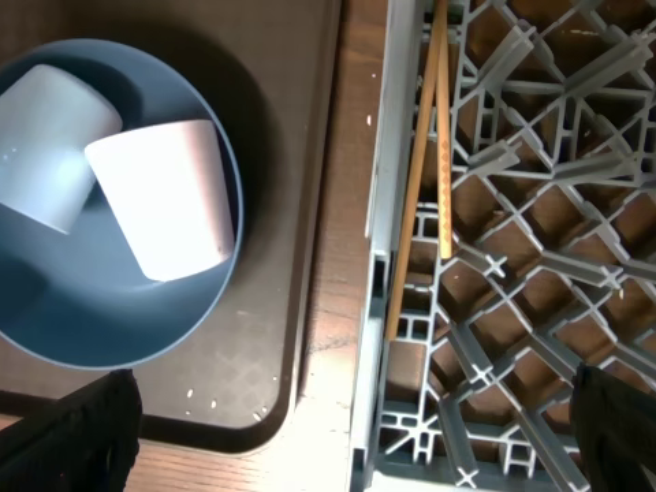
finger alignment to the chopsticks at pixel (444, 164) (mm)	right 53, up 10
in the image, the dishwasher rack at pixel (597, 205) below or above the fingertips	above
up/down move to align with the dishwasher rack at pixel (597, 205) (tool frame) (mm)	down 24
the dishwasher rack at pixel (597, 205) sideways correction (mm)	right 160
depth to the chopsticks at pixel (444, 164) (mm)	240
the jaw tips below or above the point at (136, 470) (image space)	above
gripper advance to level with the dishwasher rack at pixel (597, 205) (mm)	196
